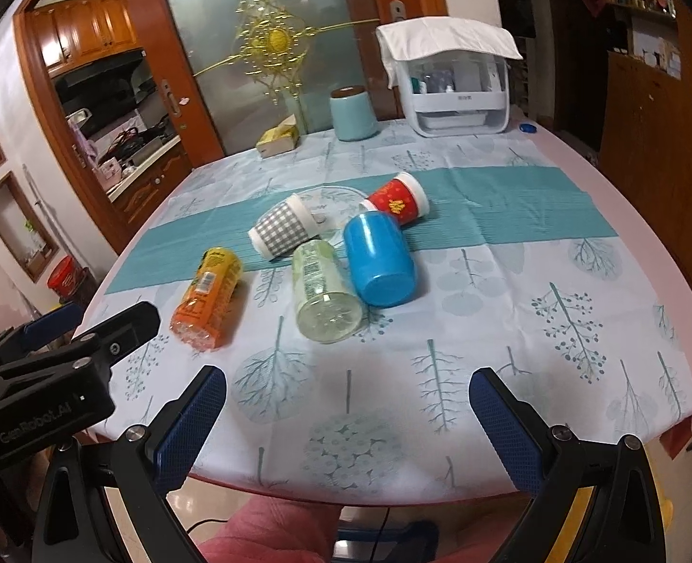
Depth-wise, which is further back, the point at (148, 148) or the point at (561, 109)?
point at (561, 109)
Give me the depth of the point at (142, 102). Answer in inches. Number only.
69.0
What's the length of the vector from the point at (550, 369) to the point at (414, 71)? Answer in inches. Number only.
25.2
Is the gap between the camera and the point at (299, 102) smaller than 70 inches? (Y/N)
Y
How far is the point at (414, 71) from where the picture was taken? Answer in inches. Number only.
20.8
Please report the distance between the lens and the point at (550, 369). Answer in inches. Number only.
9.0
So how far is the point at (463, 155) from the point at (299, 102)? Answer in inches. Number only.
22.4
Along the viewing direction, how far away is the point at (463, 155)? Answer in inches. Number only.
21.8
